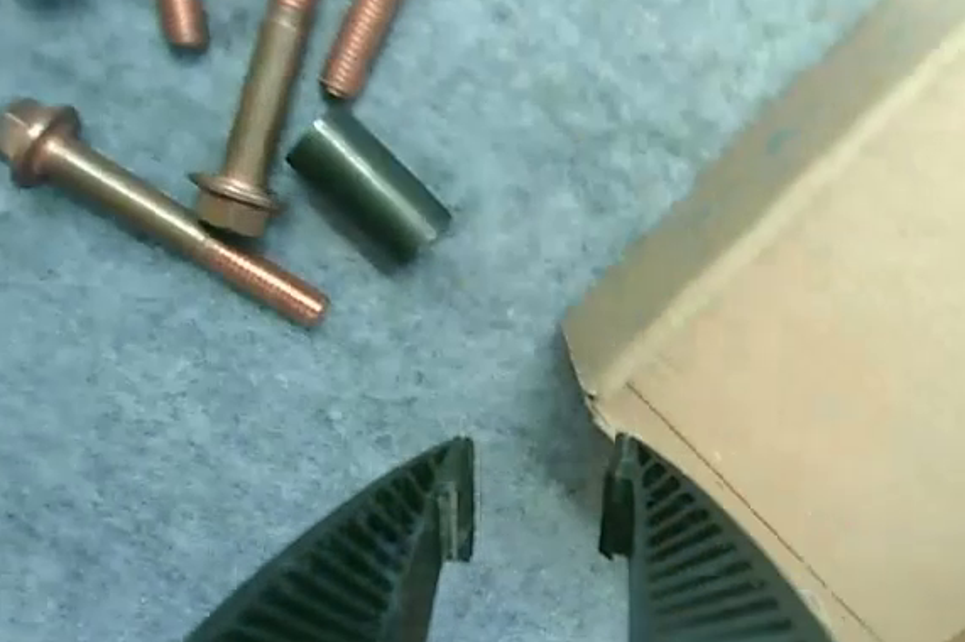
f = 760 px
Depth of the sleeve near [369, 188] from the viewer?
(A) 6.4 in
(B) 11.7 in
(A)
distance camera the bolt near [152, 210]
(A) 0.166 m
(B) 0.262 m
(A)
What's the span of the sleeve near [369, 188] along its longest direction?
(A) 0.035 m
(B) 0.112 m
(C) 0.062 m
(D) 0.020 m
(A)
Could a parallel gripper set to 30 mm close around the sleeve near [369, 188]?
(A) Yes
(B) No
(A)
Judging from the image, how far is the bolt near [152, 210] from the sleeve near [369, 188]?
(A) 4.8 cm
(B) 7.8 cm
(A)
